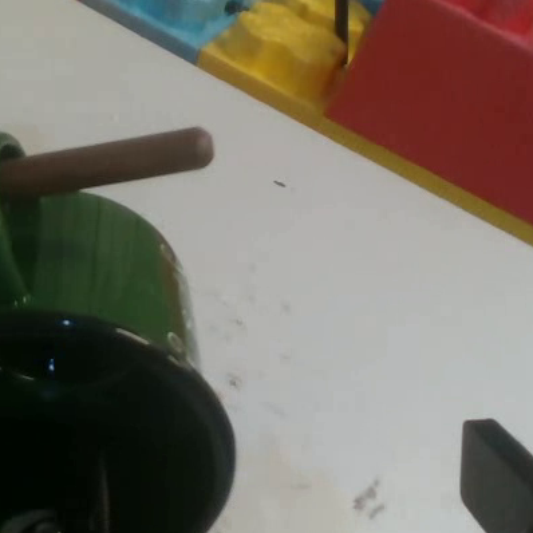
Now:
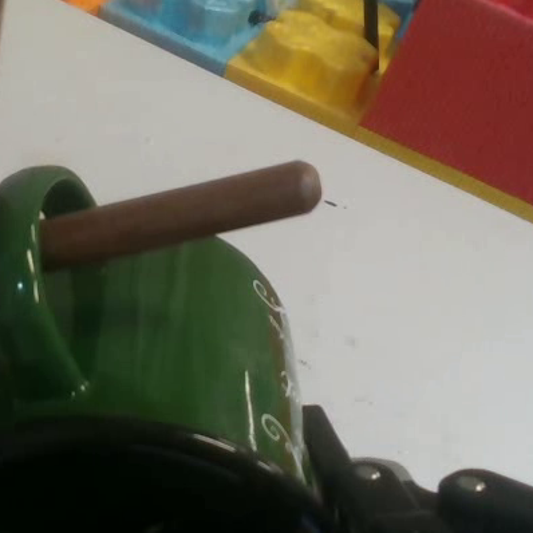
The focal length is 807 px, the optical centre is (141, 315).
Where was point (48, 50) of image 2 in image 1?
[25, 25]
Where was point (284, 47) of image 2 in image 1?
[255, 37]
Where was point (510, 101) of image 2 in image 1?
[464, 100]
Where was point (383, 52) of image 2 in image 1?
[352, 47]
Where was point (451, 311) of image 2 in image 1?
[380, 287]
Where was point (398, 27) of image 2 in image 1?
[368, 24]
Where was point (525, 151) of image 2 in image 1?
[475, 149]
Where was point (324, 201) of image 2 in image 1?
[274, 182]
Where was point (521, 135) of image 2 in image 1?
[472, 134]
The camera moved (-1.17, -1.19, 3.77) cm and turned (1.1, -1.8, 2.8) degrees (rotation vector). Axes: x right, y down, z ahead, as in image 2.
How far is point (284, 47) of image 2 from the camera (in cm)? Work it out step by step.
Same point in image 1: (255, 37)
Lens distortion: small
Without the rotation = (255, 37) rotated by (-1.1, 1.8, -2.8) degrees = (267, 47)
Disparity in x = 267 - 284 = -17 px
Pixels from centre = 267 - 141 = 126 px
Depth = (focal length × move right - pixels from centre × move ahead) / disparity = (807 × (-1.17) - 126 × 3.77) / (-17) = (-944.19 - 475.02) / (-17) = -1419.21 / (-17) = 83.5 cm
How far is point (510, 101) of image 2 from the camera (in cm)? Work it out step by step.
Same point in image 1: (464, 100)
Lens distortion: small
Without the rotation = (464, 100) rotated by (-1.1, 1.8, -2.8) degrees = (481, 98)
Disparity in x = 481 - 510 = -29 px
Pixels from centre = 481 - 141 = 340 px
Depth = (focal length × move right - pixels from centre × move ahead) / disparity = (807 × (-1.17) - 340 × 3.77) / (-29) = (-944.19 - 1281.8) / (-29) = -2225.99 / (-29) = 76.8 cm
